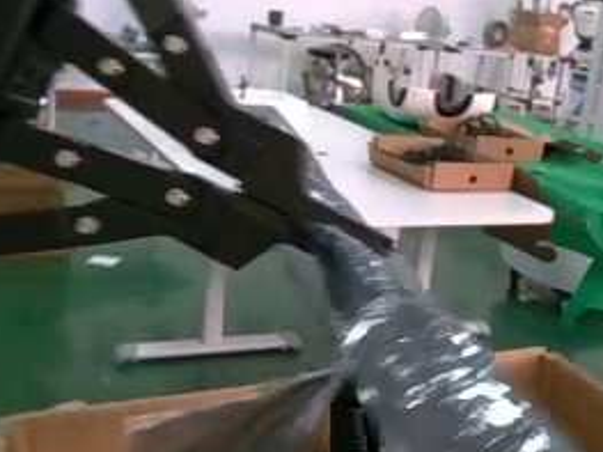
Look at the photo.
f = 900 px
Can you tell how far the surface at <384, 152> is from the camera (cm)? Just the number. 174.6
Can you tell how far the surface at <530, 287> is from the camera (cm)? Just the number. 332.7
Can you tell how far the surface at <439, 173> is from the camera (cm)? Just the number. 161.5
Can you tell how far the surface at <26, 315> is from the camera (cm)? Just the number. 285.5
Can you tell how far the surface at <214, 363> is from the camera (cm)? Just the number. 249.7
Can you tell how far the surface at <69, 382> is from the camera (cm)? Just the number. 243.2
